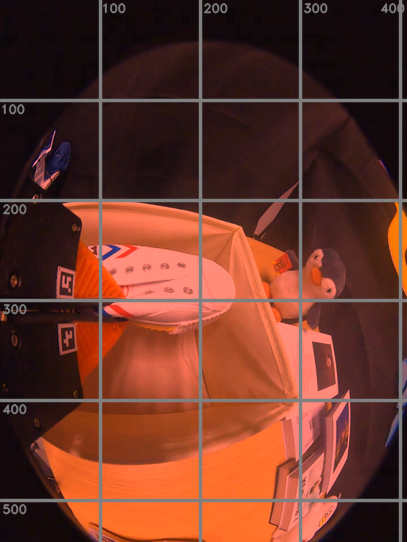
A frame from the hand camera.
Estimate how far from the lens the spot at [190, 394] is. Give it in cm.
22.7 centimetres
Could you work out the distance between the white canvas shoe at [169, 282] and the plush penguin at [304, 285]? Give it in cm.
32.9 centimetres
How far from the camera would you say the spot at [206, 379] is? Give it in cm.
24.4 centimetres
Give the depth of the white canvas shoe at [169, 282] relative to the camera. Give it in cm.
14.7 centimetres
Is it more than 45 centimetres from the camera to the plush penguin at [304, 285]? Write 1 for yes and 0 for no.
0
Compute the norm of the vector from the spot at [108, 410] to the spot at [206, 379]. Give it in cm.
17.5 centimetres
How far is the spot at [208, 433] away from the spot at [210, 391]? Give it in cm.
15.9 centimetres
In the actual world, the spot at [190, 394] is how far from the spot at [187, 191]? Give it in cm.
79.1 centimetres
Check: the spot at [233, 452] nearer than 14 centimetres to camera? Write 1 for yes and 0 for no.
0
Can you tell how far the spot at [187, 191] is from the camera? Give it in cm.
79.4 centimetres
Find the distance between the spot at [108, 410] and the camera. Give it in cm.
16.5 centimetres
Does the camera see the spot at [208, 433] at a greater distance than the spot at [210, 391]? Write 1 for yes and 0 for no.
0
